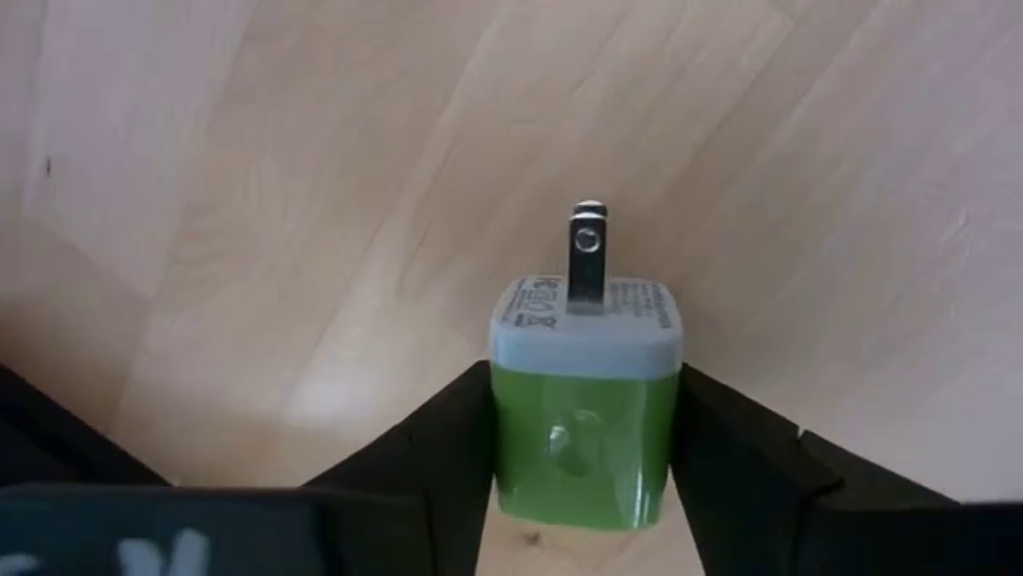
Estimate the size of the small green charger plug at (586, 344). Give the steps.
Actual size ≈ 5.5 cm
Edges: (586, 202), (586, 527)
Size in the image = 527 − 202 = 325 px
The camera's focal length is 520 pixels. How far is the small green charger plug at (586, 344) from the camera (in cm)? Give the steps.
Distance from the camera = focal length × actual size / size in the image = 520 × 5.5 / 325 = 8.8 cm
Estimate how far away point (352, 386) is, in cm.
12.8
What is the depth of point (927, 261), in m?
0.094
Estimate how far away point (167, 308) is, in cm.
13.1
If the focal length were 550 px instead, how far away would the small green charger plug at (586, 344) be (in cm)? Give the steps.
Distance from the camera = focal length × actual size / size in the image = 550 × 5.5 / 325 = 9.3 cm
